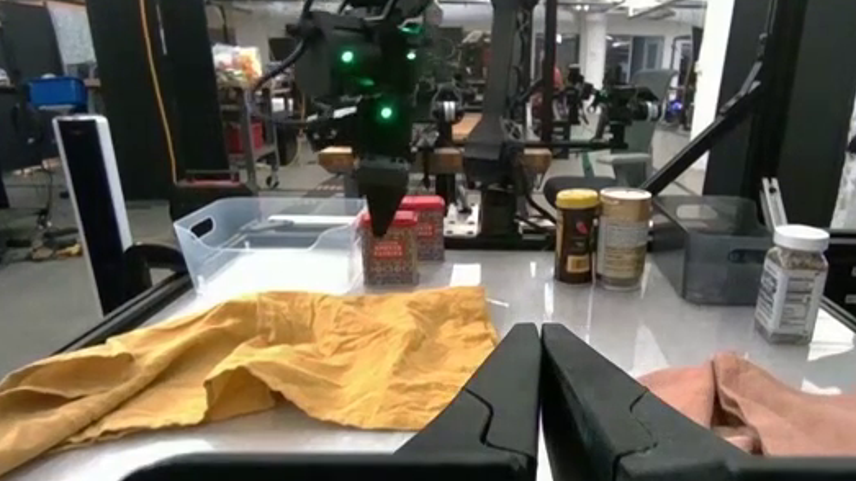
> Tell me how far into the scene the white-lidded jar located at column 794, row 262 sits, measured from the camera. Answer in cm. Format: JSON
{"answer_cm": 47.7}
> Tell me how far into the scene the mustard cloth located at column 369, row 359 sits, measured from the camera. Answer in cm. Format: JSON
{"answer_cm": 45.5}
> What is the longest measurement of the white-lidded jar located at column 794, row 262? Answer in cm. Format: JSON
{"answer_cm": 11.1}
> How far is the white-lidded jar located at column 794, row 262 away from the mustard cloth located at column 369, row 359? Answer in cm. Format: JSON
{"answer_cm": 38.9}
